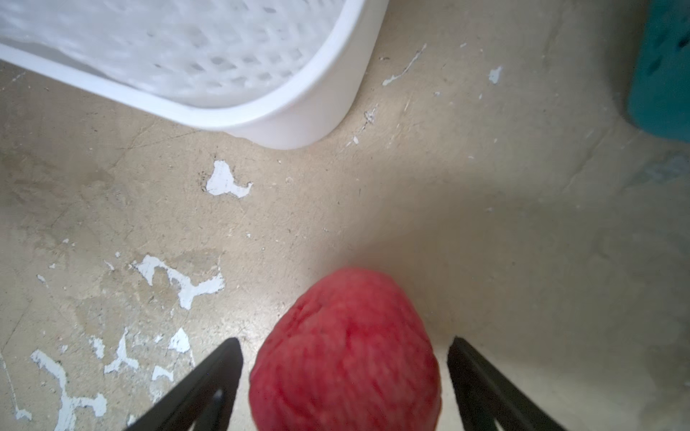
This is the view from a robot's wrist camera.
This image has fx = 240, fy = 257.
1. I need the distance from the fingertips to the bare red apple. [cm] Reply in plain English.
Something like 2.8 cm.
